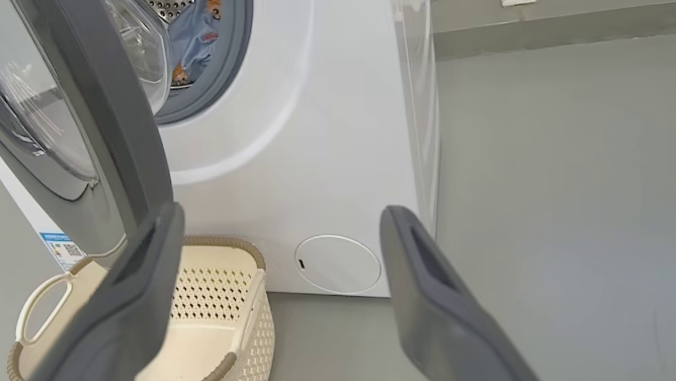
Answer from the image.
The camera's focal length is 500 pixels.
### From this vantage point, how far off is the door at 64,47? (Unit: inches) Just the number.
8.4

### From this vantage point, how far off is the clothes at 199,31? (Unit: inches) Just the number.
22.3

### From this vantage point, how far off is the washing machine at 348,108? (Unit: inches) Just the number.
18.4

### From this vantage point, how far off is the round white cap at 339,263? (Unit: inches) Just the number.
23.6

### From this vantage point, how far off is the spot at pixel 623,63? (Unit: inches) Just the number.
40.1

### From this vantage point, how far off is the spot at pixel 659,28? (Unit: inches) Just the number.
42.3

